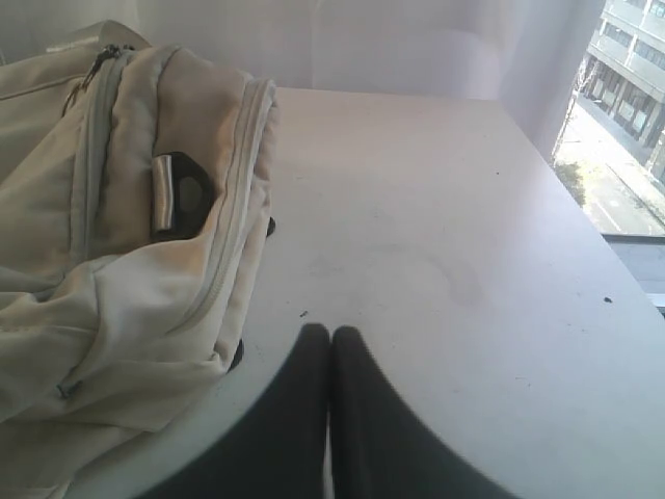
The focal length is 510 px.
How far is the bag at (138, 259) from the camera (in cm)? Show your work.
Real span ≈ 19.3 cm
Edges: (138, 51), (138, 434)
Apparent span = 434 − 51 = 383 px
Depth = focal length × real span / apparent span = 510 × 19.3 / 383 = 25.7 cm
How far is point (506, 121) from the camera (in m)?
0.62
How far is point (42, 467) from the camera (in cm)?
22.7
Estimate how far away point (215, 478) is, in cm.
6.1
